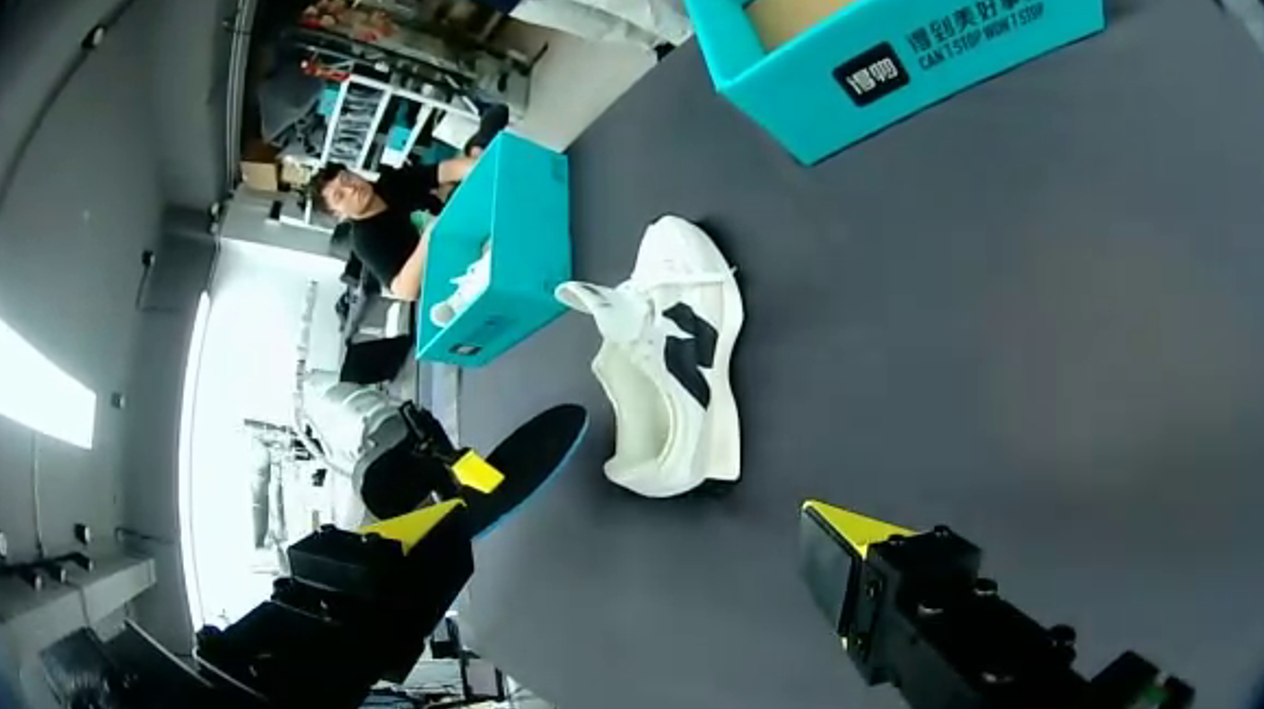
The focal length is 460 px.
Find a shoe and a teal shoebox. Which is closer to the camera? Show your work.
Shoe: at (673, 319), depth ≈ 42.1 cm
Teal shoebox: at (931, 7), depth ≈ 21.1 cm
Depths: 21.1 < 42.1
Closer: teal shoebox
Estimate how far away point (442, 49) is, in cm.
272.9
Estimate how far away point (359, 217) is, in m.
1.36
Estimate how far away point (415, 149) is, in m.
3.47
